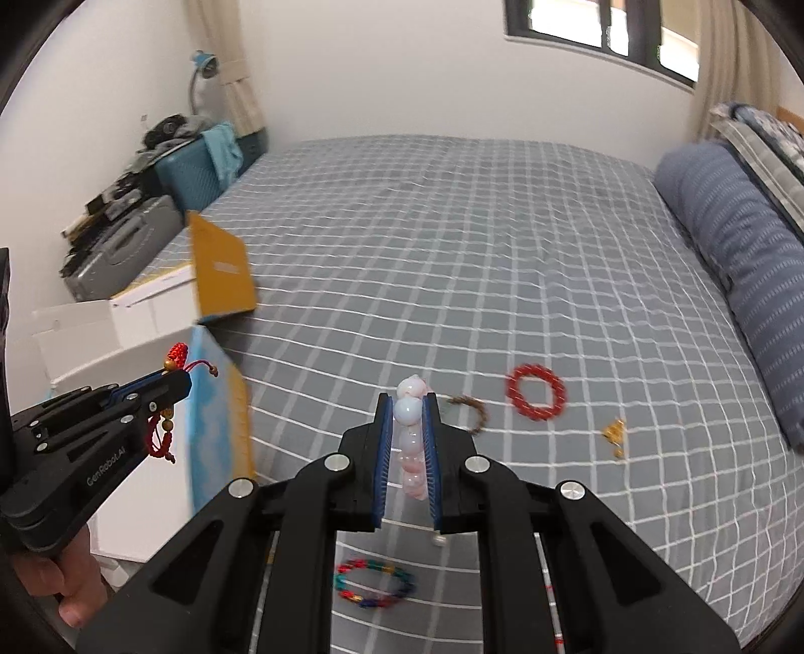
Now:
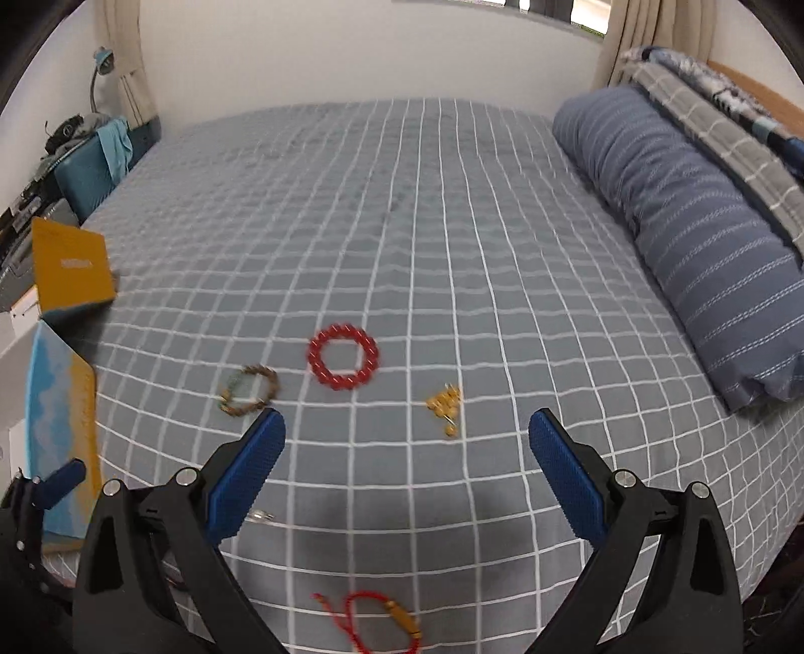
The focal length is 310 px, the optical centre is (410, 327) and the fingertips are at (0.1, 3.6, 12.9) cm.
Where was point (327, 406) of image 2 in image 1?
[531, 434]
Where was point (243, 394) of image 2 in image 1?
[451, 421]
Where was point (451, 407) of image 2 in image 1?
[618, 435]
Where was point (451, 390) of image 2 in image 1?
[618, 422]
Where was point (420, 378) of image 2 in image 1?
[597, 412]
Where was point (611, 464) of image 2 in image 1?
[714, 482]
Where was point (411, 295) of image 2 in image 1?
[579, 342]
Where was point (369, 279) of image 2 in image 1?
[542, 324]
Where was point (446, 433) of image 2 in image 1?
[616, 455]
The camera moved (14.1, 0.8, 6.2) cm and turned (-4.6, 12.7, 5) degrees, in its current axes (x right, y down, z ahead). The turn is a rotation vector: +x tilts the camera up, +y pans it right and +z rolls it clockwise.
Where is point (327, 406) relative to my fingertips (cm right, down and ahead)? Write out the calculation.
Match in image 1: (531, 434)
Lens distortion: too large to triangulate
Depth: about 26.6 cm
Right of the camera: about -7.5 cm
Down from the camera: about 7.1 cm
From the fingertips = (right, down, depth) - fingertips = (-7.5, 7.1, 26.6) - (0.1, 3.6, 12.9) = (-7.6, 3.5, 13.7) cm
Between the fingers? no
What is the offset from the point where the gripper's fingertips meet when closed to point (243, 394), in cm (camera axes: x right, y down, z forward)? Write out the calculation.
Match in image 1: (451, 421)
Lens distortion: too large to triangulate
Depth: about 26.3 cm
Right of the camera: about -16.1 cm
Down from the camera: about 6.4 cm
From the fingertips = (right, down, depth) - fingertips = (-16.1, 6.4, 26.3) - (0.1, 3.6, 12.9) = (-16.2, 2.8, 13.4) cm
Between the fingers? no
